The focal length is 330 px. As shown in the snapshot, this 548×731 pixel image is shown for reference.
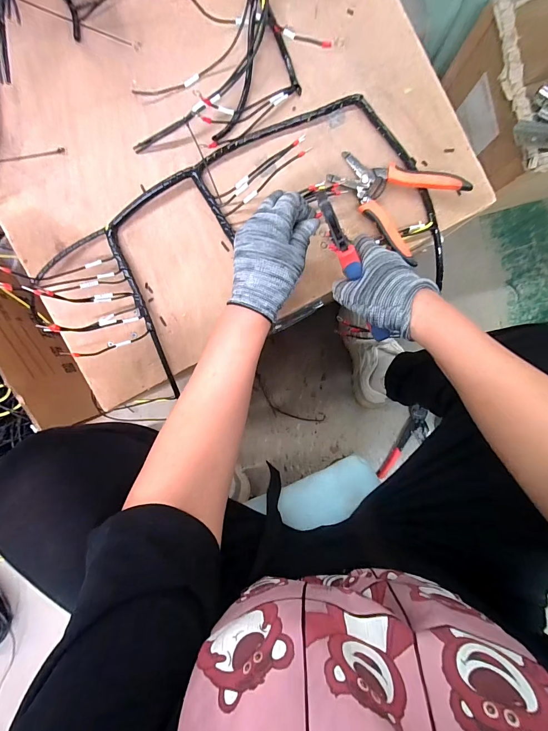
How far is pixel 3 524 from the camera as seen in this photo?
27.2cm

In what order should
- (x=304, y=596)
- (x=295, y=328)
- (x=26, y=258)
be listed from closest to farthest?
(x=304, y=596)
(x=26, y=258)
(x=295, y=328)

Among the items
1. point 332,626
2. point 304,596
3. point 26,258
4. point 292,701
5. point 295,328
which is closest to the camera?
point 292,701

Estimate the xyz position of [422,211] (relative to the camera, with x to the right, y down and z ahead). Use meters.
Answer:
(0.193, -0.201, 0.432)

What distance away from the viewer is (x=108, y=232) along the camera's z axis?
0.448m

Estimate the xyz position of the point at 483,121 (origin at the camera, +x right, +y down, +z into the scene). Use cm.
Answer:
(34.1, -39.6, 53.9)

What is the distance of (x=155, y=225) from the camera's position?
45.3 cm

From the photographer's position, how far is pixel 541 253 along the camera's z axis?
71.9 centimetres

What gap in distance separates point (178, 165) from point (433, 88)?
1.111ft

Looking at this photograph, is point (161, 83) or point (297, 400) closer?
point (161, 83)

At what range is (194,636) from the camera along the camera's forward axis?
20.6cm

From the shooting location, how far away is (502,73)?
0.466m

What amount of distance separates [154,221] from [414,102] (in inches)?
14.59

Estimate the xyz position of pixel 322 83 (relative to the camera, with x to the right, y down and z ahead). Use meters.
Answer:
(0.062, -0.364, 0.429)

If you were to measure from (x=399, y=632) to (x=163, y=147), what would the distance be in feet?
1.820

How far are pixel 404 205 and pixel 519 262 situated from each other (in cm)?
46.5

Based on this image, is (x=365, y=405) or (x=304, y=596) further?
(x=365, y=405)

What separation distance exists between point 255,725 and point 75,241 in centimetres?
53.0

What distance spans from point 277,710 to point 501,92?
2.372 feet

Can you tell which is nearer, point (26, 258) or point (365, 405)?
point (26, 258)

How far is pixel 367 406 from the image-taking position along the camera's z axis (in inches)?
29.96

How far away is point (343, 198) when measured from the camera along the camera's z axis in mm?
432

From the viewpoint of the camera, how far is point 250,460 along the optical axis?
30.33 inches
